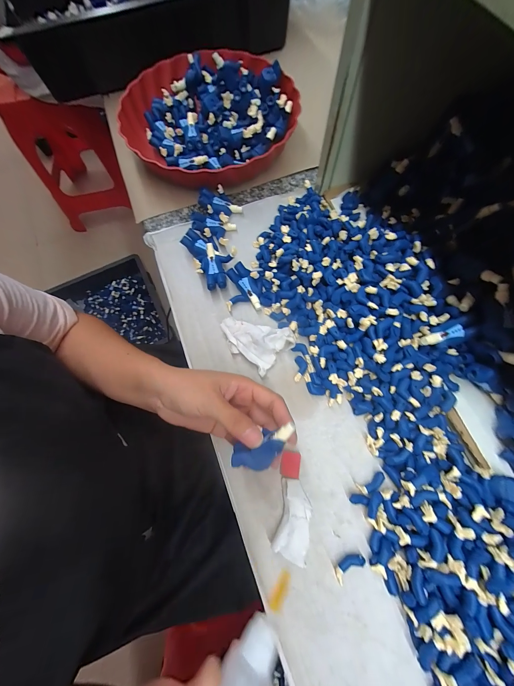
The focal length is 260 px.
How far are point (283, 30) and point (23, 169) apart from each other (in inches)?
46.03

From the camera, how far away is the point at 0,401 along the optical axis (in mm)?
173

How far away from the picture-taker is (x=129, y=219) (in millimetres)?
1240

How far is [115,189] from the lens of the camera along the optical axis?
1145mm

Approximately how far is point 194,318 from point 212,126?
0.28 meters

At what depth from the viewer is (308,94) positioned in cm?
57.2

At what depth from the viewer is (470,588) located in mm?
197

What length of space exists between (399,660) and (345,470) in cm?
14.0

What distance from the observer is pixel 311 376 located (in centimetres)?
28.6

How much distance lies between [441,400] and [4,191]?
5.553 feet

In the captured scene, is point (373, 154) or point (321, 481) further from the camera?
point (373, 154)

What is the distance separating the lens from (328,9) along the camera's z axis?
0.46 m

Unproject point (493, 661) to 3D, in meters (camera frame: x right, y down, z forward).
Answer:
(0.173, 0.233, 0.193)

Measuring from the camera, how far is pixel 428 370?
0.807ft

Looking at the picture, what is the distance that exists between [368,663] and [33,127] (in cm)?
160.5

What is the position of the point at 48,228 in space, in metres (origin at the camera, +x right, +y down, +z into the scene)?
(-1.000, -0.548, 1.267)

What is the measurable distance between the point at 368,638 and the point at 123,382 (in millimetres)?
307

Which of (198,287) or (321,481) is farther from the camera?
(198,287)

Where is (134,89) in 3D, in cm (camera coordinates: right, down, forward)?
(-17.5, -36.4, 37.9)

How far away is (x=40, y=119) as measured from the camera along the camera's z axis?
3.124 feet

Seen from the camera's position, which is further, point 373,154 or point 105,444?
point 373,154
